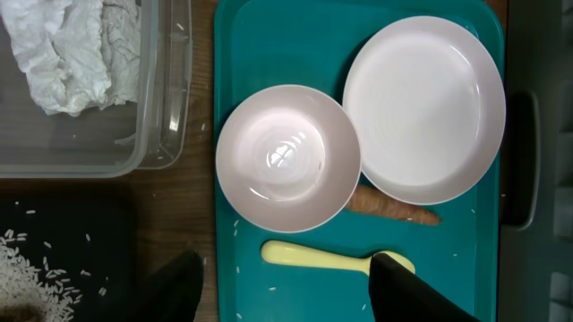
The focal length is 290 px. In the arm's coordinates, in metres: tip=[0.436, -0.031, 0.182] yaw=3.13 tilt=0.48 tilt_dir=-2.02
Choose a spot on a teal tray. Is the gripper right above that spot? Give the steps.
Teal tray: at (289, 41)
Spot straight below the gripper: (246, 195)
Offset right in the picture: about 0.041 m
Offset up in the picture: about 0.143 m
Picture right, in the arm's axes = (cos(yaw), sin(yaw)) = (cos(3.13), sin(3.13)) = (-1.000, 0.012)
Picture up, in the arm's axes = (-sin(yaw), cos(yaw)) = (-0.012, -1.000)
Move = offset right * picture right + offset up * picture up = 0.041 * (-1.000, 0.012) + 0.143 * (-0.012, -1.000) = (-0.043, -0.143) m
New position = tip + move = (0.436, -0.031) + (-0.043, -0.143) = (0.393, -0.174) m
Distance to move = sqrt((-0.043)^2 + (-0.143)^2) = 0.149 m
Lined up (within 0.02 m)? 0.149 >= 0.02, so no
